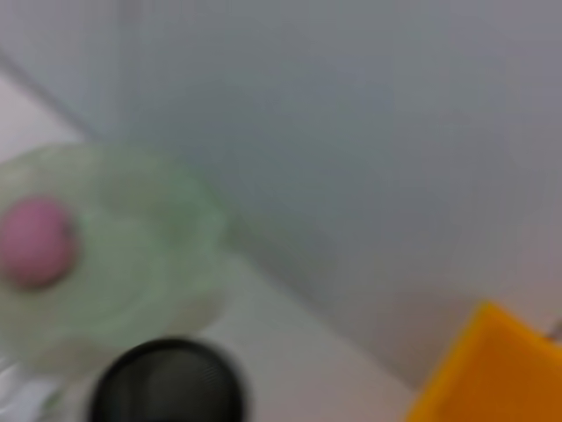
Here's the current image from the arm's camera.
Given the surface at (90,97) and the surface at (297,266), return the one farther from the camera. I think the surface at (90,97).
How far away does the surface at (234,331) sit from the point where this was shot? I'd say 437mm.
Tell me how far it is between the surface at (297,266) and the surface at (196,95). Straight line: 162mm.
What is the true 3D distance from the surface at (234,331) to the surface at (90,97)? About 280mm apart.
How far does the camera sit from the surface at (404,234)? It's roughly 356mm from the lens.
